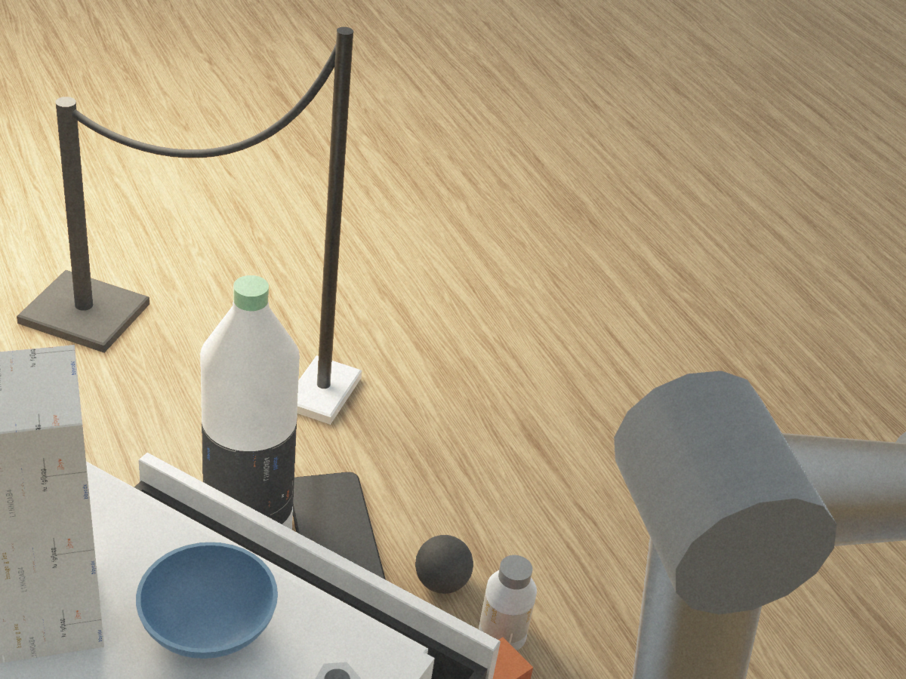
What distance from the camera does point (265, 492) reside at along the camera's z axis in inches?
48.71

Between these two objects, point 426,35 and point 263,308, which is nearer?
point 263,308

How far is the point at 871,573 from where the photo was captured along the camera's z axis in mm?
1375

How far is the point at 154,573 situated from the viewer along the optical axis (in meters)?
0.865

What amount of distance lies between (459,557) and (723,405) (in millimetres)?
734

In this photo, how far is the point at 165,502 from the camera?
1.187m

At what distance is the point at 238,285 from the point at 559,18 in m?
1.336

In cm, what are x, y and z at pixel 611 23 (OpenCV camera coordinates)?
(27.9, -55.6, 231.4)

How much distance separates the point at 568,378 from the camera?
61.51 inches

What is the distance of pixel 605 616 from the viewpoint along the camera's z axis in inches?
50.86

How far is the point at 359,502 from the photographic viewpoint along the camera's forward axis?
4.467ft

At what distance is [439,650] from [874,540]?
0.496 meters

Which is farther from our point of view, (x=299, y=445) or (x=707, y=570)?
(x=299, y=445)

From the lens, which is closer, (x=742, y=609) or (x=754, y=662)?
(x=742, y=609)

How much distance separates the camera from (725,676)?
0.617 metres

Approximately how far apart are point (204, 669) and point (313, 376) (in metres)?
0.675

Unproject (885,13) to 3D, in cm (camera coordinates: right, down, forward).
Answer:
(81.1, -61.3, 247.2)

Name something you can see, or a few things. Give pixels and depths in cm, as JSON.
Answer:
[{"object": "bowl", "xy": [206, 599], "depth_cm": 87.7}, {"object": "bottle", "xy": [251, 404], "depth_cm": 116.0}]
